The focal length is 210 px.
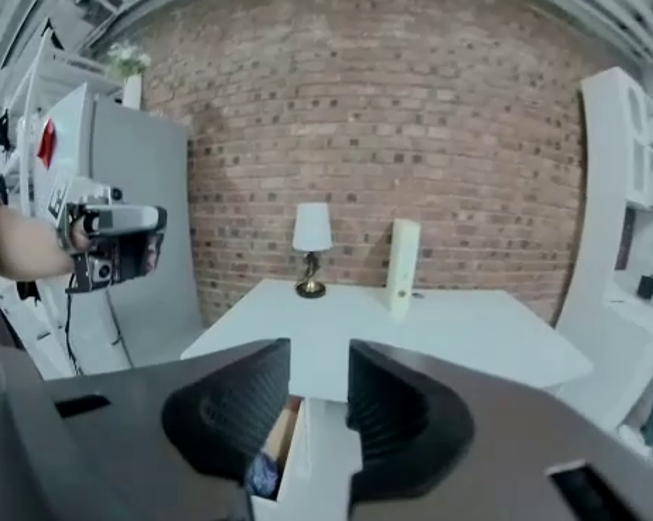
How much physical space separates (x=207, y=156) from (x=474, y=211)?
133.3 centimetres

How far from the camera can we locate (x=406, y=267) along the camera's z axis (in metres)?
0.722

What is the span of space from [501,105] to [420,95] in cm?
41.9

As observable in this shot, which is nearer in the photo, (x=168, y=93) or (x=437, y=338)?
(x=437, y=338)

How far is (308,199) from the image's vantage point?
93.2cm

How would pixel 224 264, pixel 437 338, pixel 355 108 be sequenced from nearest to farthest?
pixel 437 338
pixel 355 108
pixel 224 264

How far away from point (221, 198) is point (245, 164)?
0.705 ft

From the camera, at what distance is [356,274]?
101.6 cm

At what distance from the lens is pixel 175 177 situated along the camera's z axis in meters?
0.815

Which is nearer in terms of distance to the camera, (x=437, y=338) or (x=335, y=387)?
(x=335, y=387)

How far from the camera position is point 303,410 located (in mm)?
552

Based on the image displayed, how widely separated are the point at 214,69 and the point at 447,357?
158.2 cm

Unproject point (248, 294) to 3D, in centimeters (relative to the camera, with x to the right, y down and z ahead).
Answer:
(-34.1, 15.2, 89.8)

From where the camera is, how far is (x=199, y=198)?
984 millimetres

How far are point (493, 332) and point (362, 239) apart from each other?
2.117ft

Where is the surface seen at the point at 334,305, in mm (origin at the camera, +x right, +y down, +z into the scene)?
(31, 182, 853)

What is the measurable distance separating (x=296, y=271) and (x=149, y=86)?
145.7 cm

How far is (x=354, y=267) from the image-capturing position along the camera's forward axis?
3.302ft

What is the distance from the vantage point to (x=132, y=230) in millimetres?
188

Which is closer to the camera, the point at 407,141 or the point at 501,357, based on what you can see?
the point at 501,357

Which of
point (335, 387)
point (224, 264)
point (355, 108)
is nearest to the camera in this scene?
point (335, 387)

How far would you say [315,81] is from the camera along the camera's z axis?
758 mm

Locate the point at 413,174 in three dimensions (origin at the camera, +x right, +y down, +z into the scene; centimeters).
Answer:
(38.3, -37.0, 84.9)
